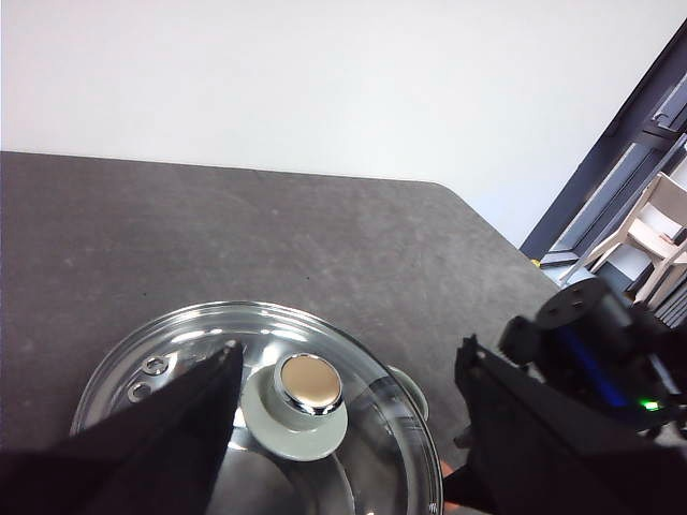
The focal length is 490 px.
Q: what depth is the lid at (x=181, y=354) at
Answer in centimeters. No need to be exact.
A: 37
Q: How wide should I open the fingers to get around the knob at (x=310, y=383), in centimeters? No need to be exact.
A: 6
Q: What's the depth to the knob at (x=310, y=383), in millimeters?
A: 292
